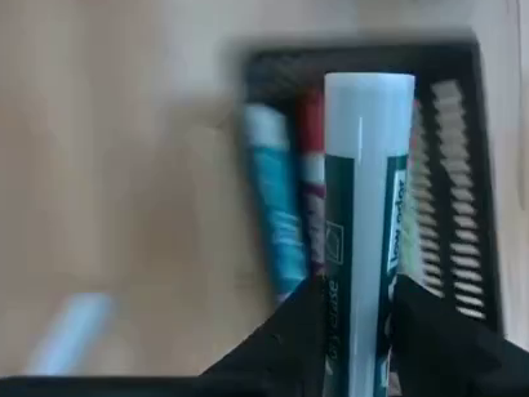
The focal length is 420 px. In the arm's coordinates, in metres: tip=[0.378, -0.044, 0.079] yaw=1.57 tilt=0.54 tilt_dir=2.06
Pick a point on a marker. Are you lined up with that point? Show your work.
Marker: at (358, 241)
Going straight down, the gripper lands at: (242, 235)
Offset right in the image: about -0.014 m, after correcting for the viewing angle (in raw pixels, the point is right of the landing spot)
Offset up in the image: about 0.016 m
Image right, in the arm's axes = (cos(yaw), sin(yaw)) = (cos(1.57), sin(1.57)) = (0.001, 1.000)
Image up, in the arm's axes = (-sin(yaw), cos(yaw)) = (-1.000, 0.001)
Move = offset right * image right + offset up * image up = -0.014 * (0.001, 1.000) + 0.016 * (-1.000, 0.001) = (-0.016, -0.014) m
New position = tip + move = (0.378, -0.044) + (-0.016, -0.014) = (0.362, -0.058) m
Distance to move = sqrt((-0.016)^2 + (-0.014)^2) = 0.021 m
Lined up (within 0.02 m)? 0.021 >= 0.02, so no
